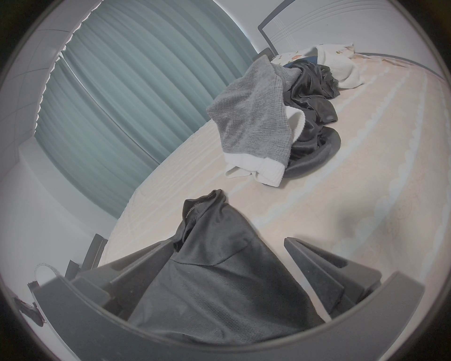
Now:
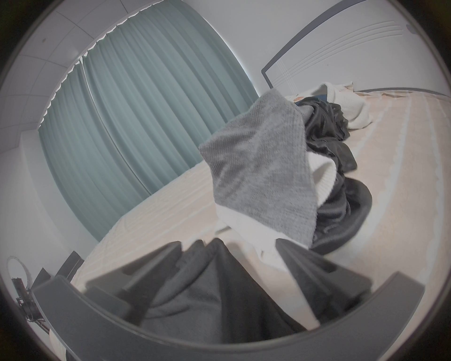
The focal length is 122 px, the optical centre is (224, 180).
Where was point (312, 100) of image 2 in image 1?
[302, 62]
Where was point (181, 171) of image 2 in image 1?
[185, 137]
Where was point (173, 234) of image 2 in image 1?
[191, 185]
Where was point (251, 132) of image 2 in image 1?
[247, 93]
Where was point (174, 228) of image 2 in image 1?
[191, 180]
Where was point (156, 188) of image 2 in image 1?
[163, 156]
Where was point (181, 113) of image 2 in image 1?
[177, 80]
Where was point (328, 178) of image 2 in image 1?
[300, 123]
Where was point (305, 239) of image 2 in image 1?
[282, 159]
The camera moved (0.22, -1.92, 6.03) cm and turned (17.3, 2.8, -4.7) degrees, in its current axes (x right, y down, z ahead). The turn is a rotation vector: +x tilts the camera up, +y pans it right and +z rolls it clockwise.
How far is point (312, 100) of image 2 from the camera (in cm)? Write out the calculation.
Match in image 1: (302, 62)
Lens distortion: too large to triangulate
Estimated depth ≈ 18.4 cm
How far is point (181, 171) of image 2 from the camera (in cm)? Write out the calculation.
Match in image 1: (185, 137)
Lens distortion: small
Without the rotation = (185, 137) rotated by (-17.3, -2.8, 4.7) degrees = (183, 172)
Disparity in x = 183 - 181 = 2 px, too small to triangulate
Estimated depth ≈ 133.9 cm
